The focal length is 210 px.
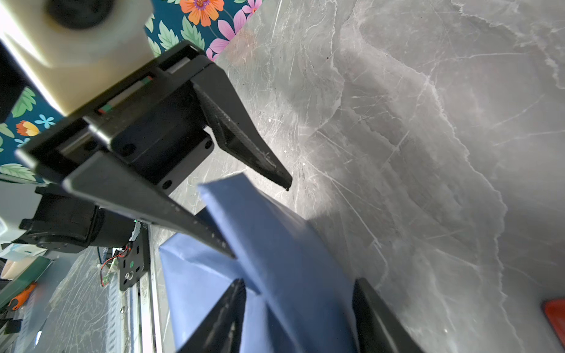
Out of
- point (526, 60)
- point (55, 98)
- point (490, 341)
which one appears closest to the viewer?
point (55, 98)

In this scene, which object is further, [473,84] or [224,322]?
[473,84]

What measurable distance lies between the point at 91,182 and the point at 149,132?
3.5 centimetres

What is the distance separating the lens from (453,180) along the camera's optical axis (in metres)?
0.176

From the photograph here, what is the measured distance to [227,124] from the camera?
0.133 m

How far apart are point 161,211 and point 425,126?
9.48 inches

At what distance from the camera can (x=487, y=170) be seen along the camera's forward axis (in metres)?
0.165

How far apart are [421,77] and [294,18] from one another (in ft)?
0.936

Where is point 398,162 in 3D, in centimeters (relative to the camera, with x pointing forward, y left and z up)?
(20.8, -12.4, 1.4)

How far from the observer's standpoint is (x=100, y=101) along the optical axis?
117 millimetres

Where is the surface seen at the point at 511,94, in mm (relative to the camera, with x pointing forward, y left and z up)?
(170, -212, 71)

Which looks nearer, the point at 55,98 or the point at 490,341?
the point at 55,98

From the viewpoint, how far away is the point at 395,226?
0.192m

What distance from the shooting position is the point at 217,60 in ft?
1.668

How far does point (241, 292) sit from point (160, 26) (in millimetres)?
626

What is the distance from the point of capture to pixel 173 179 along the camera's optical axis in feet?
0.510

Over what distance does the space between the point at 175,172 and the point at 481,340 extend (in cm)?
25.0

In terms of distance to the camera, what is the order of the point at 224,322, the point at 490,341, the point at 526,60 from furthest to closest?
the point at 526,60 → the point at 490,341 → the point at 224,322

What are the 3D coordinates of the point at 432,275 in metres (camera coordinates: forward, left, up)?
(0.166, -0.128, -0.079)

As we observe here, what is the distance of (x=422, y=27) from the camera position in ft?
0.785

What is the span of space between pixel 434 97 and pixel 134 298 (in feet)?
1.736

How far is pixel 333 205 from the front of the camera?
0.233m

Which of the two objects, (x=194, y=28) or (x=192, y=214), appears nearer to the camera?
(x=192, y=214)
